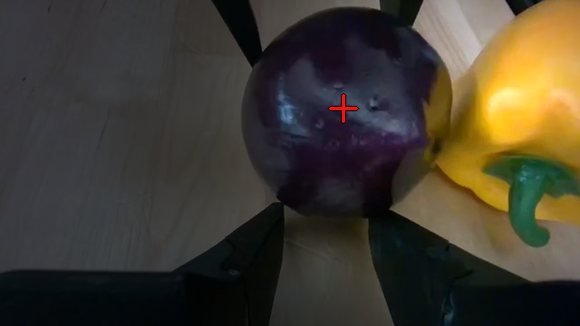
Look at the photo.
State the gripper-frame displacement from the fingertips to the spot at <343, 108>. right by 0.1 cm / up by 4.5 cm / back by 3.0 cm
